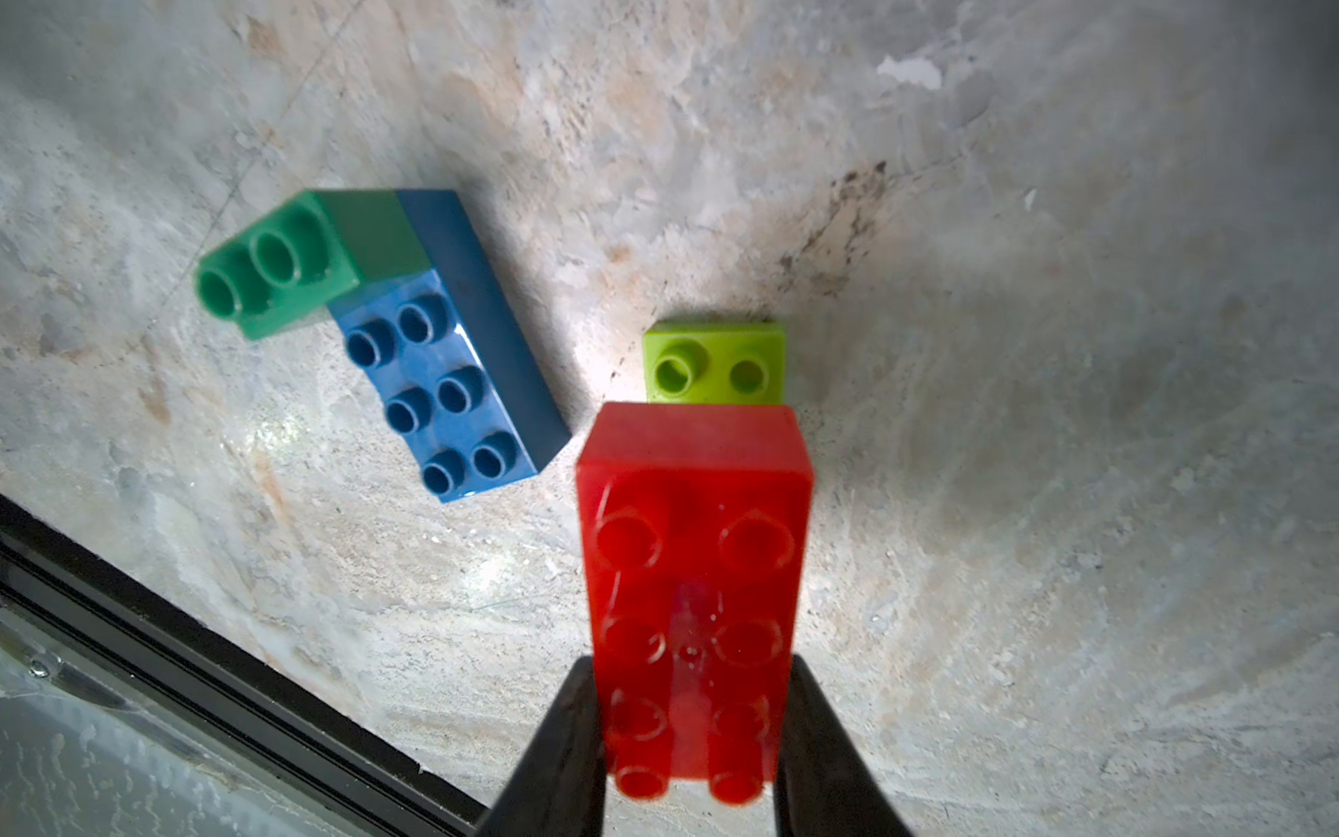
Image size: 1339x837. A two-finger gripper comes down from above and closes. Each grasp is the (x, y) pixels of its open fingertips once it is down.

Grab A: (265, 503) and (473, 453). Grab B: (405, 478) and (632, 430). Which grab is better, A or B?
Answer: B

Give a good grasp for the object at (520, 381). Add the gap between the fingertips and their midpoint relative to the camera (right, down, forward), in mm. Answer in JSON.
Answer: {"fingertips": [[362, 391], [531, 317]], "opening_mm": 54, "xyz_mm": [-57, -13, 113]}

